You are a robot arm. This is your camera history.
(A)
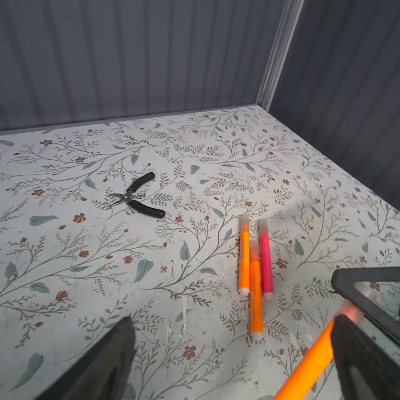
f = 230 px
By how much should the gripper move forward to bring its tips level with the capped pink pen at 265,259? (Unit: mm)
roughly 208 mm
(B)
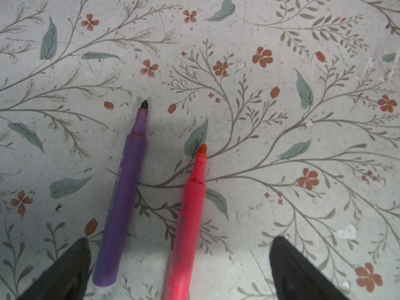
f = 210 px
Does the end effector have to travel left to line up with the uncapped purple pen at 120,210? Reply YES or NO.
YES
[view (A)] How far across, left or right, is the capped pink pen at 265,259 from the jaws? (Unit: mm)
right: 53 mm
